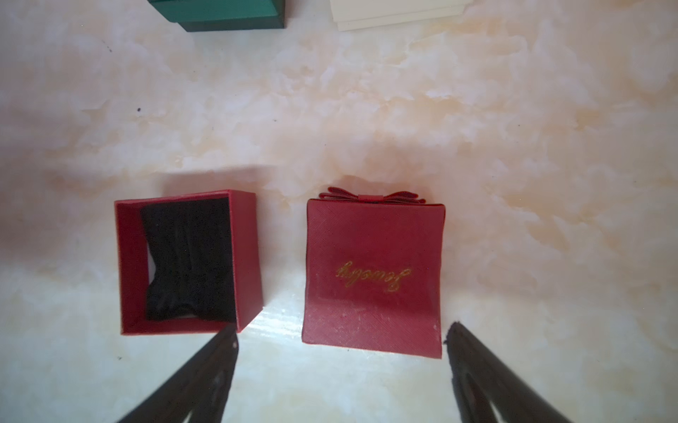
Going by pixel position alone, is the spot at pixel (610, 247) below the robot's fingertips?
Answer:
no
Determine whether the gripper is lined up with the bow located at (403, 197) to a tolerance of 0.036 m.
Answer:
no
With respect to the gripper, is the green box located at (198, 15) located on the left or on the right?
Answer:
left
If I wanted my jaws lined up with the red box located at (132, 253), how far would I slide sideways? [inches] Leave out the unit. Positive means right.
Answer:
-5.8
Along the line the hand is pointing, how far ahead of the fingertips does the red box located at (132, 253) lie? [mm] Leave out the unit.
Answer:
70
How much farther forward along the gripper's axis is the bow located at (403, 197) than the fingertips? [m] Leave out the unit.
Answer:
0.084
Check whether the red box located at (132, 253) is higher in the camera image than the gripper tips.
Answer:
yes
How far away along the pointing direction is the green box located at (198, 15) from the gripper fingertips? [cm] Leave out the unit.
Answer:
13.7
